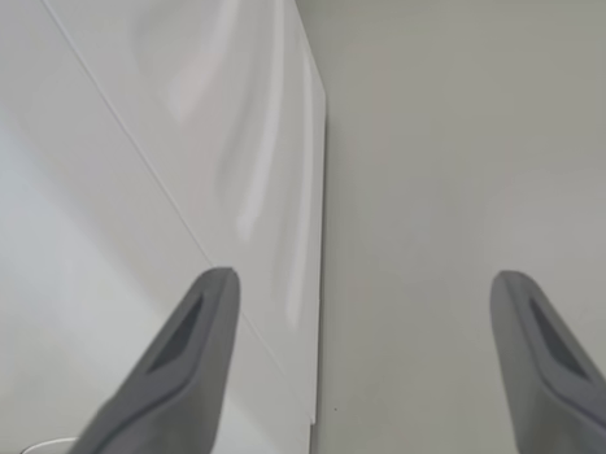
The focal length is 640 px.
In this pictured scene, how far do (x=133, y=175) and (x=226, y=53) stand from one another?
16.9cm

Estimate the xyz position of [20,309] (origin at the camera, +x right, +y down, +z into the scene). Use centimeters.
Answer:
(-12.0, 3.5, 27.6)

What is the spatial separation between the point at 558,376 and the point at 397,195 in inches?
21.40

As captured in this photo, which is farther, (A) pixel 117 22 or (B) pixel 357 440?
(B) pixel 357 440

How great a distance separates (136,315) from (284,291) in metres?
0.183

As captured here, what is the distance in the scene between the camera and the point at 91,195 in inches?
9.34

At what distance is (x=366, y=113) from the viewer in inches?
28.27

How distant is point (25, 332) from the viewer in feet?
0.952

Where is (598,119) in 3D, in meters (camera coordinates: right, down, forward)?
(0.291, -0.106, 0.607)

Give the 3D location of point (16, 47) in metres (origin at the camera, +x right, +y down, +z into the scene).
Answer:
(-0.092, -0.058, 0.210)

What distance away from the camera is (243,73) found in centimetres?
44.5

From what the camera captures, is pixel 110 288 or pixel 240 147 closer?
pixel 110 288

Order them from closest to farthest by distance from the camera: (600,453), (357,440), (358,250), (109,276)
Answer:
(600,453) → (109,276) → (357,440) → (358,250)

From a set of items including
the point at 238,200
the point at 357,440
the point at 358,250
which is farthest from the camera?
the point at 358,250

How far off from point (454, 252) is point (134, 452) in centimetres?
50.4

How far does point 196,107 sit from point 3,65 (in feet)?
0.489

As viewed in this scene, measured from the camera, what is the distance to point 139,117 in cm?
28.1

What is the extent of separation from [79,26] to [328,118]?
50.1cm

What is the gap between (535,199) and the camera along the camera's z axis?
0.566 meters

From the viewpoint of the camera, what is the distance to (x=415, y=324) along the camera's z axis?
51.6 cm

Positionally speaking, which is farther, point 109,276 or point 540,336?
point 109,276

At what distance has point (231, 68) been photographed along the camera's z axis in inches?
16.43

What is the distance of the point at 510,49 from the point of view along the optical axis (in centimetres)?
72.1
